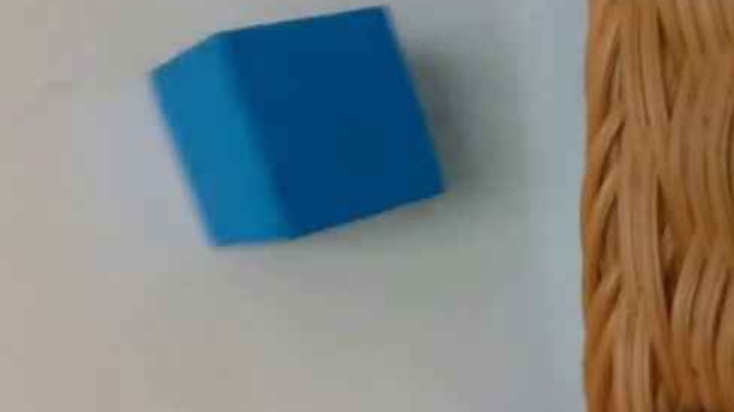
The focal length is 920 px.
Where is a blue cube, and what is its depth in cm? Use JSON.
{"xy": [297, 122], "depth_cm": 22.6}
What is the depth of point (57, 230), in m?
0.241
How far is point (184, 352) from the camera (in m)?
0.257
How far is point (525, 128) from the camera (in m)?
0.340
